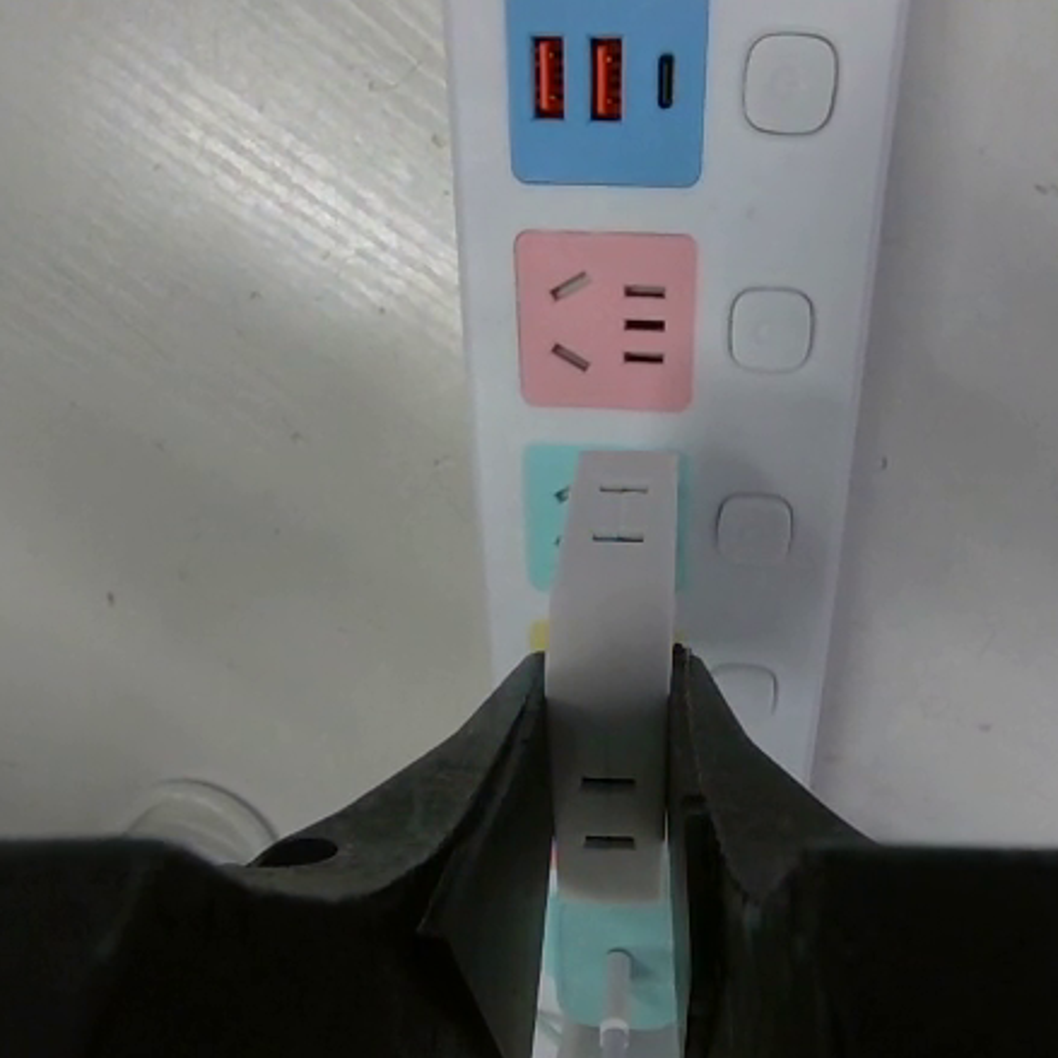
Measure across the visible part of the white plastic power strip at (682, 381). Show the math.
Actual size ≈ 7.5 cm
Edges: (473, 381), (859, 381)
Size in the image = 859 - 473 = 386 px
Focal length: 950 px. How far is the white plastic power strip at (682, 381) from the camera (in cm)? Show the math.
Distance from the camera = focal length · actual size / size in the image = 950 · 7.5 / 386 = 18.5 cm
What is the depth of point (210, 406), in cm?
22.6
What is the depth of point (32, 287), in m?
0.216
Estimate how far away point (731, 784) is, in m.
0.092
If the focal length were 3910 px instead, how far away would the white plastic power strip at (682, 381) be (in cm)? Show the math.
Distance from the camera = focal length · actual size / size in the image = 3910 · 7.5 / 386 = 76.0 cm
